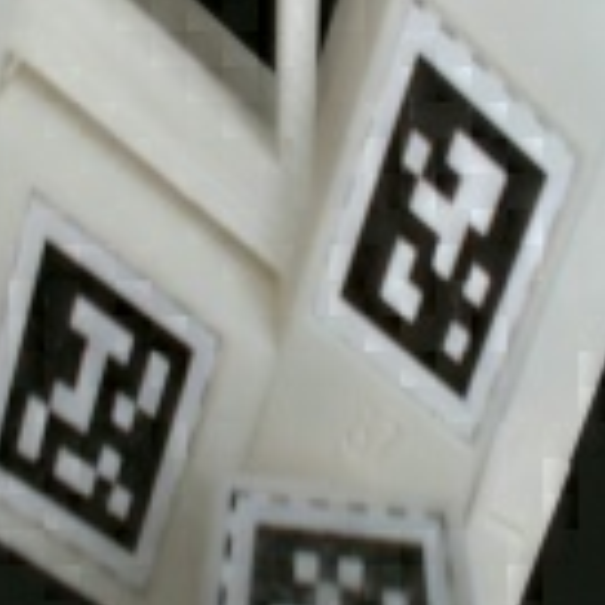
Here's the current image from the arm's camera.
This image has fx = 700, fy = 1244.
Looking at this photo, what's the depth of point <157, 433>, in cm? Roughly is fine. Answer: 10
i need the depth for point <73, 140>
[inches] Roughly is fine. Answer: 4
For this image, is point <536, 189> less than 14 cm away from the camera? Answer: yes
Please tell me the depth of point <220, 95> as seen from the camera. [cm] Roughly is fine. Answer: 10
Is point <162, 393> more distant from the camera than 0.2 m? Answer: no
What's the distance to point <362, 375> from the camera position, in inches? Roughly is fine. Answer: 4
